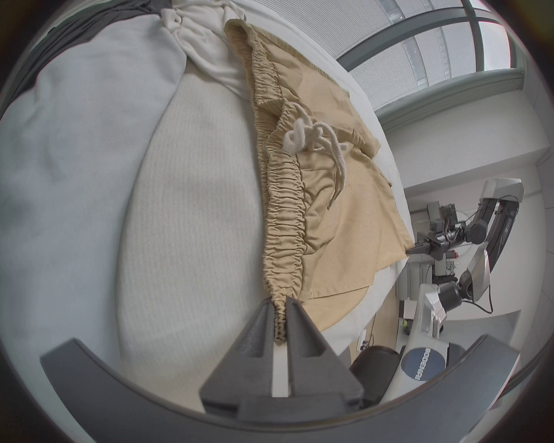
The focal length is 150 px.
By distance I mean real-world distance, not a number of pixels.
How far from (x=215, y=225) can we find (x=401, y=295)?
275.2cm

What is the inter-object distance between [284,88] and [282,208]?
0.129m

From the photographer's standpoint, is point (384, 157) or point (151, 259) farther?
point (384, 157)

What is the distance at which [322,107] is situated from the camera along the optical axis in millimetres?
173

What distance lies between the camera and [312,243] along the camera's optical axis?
4.18 inches

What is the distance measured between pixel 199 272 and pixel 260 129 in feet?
0.386

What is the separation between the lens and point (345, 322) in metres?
0.155

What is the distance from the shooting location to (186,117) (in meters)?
0.087

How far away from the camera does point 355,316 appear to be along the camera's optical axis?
17.4 centimetres

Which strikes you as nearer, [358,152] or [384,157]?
[358,152]

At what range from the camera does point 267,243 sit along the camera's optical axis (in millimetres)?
95

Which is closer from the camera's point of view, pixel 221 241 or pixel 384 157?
pixel 221 241

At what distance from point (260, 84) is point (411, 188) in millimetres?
2119

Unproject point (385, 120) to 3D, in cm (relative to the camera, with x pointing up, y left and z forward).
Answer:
(112.2, -120.6, 120.2)

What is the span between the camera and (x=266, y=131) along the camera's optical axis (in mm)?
115

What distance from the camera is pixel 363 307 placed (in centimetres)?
19.1

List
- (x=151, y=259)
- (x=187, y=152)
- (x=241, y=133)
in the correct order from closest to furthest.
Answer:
1. (x=151, y=259)
2. (x=187, y=152)
3. (x=241, y=133)

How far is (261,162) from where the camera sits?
11.1 centimetres

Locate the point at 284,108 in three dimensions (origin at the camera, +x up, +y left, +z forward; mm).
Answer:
(97, -7, 108)

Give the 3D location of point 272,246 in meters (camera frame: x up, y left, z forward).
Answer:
(-0.016, 0.003, 0.094)

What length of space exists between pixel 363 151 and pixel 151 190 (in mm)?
335

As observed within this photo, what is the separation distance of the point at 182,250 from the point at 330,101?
0.290 meters

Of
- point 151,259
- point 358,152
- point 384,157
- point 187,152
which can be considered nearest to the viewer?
point 151,259
